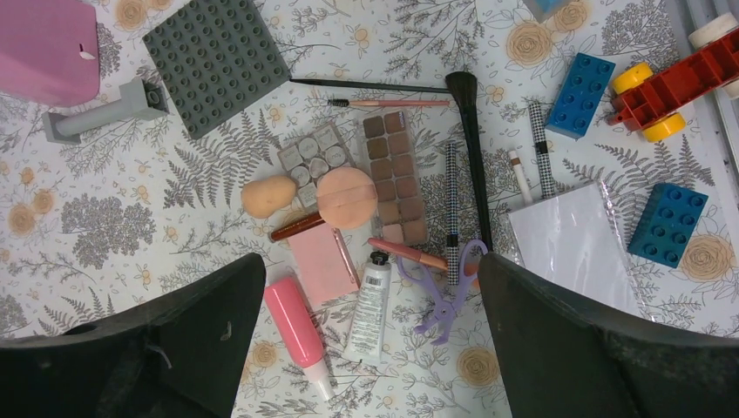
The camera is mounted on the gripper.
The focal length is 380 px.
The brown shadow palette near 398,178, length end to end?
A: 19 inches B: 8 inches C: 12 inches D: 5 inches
D
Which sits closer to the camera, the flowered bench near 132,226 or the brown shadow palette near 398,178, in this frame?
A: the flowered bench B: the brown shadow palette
B
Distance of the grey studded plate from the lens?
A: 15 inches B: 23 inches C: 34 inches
A
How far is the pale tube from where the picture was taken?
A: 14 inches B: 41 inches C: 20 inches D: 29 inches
A
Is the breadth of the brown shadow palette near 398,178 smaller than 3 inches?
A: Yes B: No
A
